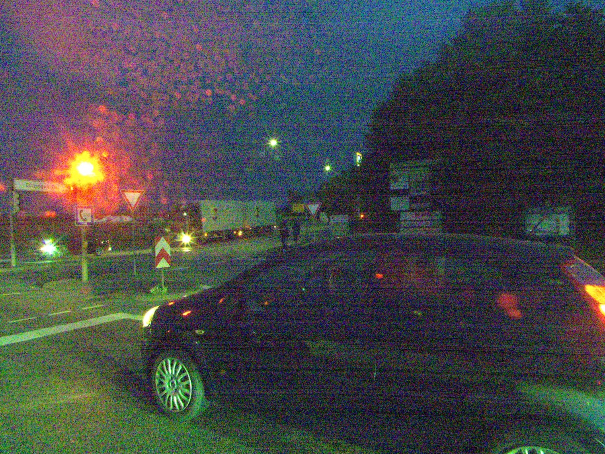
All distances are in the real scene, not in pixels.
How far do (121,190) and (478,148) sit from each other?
17.8 meters

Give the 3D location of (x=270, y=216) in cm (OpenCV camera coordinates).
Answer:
(-410, -133, 4849)

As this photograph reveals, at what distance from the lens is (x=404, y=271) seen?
2333 mm

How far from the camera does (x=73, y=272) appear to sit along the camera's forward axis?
591 inches

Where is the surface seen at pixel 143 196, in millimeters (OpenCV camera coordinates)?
(-5690, -1031, 13669)

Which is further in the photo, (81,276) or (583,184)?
(583,184)

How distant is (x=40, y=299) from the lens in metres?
8.83

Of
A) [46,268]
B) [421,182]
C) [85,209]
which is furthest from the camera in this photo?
[421,182]

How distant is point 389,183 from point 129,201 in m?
17.4

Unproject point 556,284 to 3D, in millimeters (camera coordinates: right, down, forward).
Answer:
(1239, 270, 1980)

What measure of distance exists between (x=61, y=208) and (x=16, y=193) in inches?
299

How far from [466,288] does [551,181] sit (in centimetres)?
2159

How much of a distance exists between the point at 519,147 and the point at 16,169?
23281 mm

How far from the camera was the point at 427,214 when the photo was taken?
24988 millimetres

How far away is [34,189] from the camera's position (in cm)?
1714

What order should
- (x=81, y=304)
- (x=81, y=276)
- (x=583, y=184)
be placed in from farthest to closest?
(x=583, y=184) → (x=81, y=276) → (x=81, y=304)

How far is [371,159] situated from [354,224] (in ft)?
75.5

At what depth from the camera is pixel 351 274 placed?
2808mm

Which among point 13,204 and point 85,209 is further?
point 13,204

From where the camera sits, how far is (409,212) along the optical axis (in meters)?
29.1

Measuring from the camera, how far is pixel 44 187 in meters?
17.6

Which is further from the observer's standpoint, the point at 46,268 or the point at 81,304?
the point at 46,268

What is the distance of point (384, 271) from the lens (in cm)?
244
